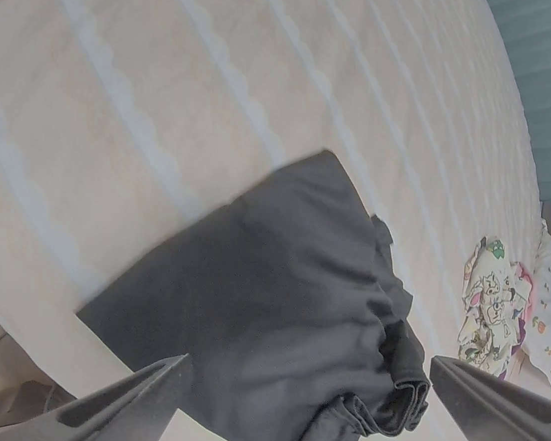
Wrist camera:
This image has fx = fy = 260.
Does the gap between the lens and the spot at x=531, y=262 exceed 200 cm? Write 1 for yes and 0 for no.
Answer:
0
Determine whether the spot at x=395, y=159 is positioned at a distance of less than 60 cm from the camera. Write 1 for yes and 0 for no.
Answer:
1
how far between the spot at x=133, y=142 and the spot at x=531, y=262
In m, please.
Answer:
1.308 m
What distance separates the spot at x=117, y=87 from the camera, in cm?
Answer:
14.2 cm
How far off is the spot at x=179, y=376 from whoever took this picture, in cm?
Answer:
8.2 cm
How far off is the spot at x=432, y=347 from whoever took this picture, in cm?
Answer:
32.8 cm
